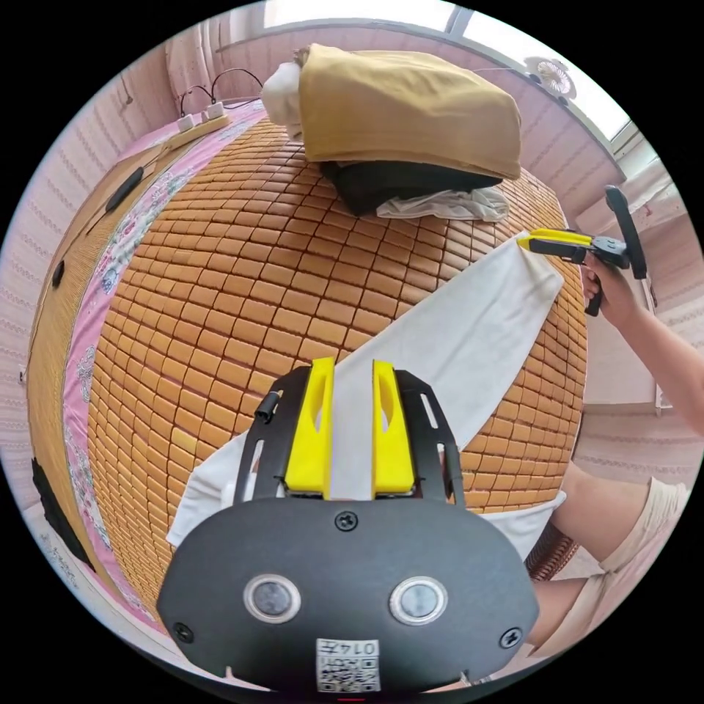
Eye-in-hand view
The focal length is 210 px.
Range to the spot at pixel (493, 375)?
In camera coordinates, the spot at pixel (493, 375) has a depth of 22.6 cm.
Range to the spot at pixel (535, 318)?
In camera coordinates, the spot at pixel (535, 318) has a depth of 24.5 cm.
Range to the spot at pixel (336, 452)?
In camera coordinates, the spot at pixel (336, 452) has a depth of 20.2 cm.
Range to the spot at pixel (464, 335)?
In camera coordinates, the spot at pixel (464, 335) has a depth of 22.9 cm.
Range to the spot at pixel (460, 202)?
In camera coordinates, the spot at pixel (460, 202) has a depth of 25.6 cm.
